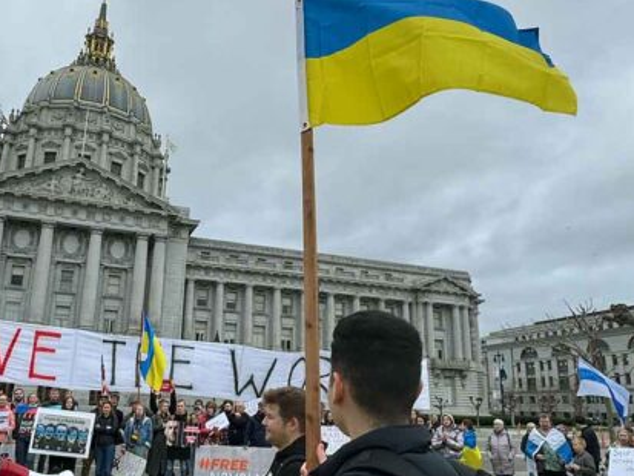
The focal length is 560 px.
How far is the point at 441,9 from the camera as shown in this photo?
475cm

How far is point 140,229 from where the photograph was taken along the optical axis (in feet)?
184

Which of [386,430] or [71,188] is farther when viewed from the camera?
[71,188]

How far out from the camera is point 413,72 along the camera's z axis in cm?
450

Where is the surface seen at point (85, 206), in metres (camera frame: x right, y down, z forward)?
(-23.51, -3.20, 54.18)

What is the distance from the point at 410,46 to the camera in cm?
454

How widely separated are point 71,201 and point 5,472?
56.1m

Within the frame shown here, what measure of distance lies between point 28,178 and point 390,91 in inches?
2230

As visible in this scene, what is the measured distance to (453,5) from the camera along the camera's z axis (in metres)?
4.83

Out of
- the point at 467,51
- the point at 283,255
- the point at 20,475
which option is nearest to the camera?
the point at 20,475

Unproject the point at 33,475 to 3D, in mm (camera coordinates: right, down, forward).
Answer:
(-1469, 1230, 2705)

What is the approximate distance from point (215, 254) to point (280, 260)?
28.6 feet

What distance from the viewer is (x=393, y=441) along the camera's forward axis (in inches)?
68.2

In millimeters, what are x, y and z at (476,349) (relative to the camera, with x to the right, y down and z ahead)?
(22428, 15912, 82092)

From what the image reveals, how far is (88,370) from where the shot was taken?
14778 mm

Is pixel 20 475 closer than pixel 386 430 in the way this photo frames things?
No

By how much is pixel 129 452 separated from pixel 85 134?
67.9 metres

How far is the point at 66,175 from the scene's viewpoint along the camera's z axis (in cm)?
5442

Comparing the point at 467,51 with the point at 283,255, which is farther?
the point at 283,255

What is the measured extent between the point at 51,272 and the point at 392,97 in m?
55.2

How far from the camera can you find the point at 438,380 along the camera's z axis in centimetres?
7672

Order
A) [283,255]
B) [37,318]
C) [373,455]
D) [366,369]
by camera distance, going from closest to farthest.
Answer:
[373,455] → [366,369] → [37,318] → [283,255]

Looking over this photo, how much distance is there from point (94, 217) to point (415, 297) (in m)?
45.3
